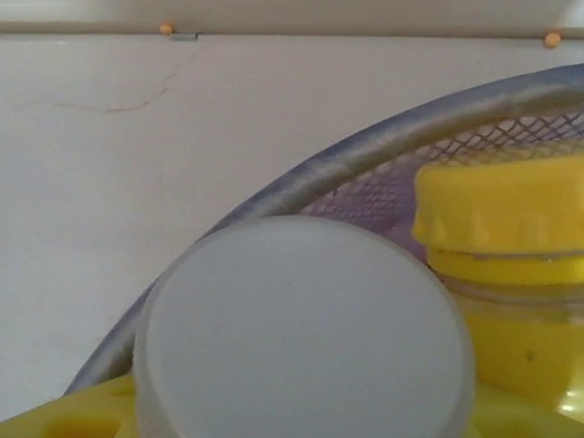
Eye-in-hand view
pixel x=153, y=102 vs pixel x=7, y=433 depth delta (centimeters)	35.3
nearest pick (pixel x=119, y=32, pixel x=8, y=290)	pixel x=8, y=290
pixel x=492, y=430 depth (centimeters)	7.2
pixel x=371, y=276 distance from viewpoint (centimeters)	6.4
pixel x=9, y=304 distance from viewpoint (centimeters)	39.0
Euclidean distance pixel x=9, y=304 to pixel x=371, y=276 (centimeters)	40.4
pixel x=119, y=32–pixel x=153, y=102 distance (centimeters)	9.6
